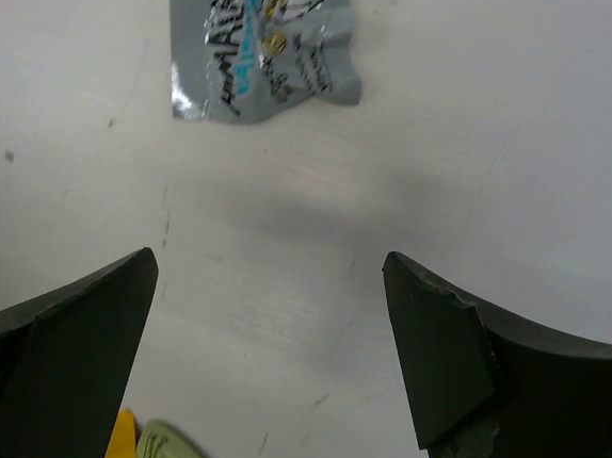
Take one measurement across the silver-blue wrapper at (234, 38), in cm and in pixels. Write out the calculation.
Physical span: about 9.5 cm
Edge pixels: (171, 38), (350, 38)
Apparent span = 350 - 171 = 179 px
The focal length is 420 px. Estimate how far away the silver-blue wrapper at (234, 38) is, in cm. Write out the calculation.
Depth = focal length * physical span / apparent span = 420 * 9.5 / 179 = 22.3 cm
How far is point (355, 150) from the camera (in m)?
0.209
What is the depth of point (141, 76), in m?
0.228
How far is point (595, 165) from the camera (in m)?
0.188
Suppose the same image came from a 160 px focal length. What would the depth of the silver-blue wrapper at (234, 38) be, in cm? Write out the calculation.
Depth = focal length * physical span / apparent span = 160 * 9.5 / 179 = 8.5 cm
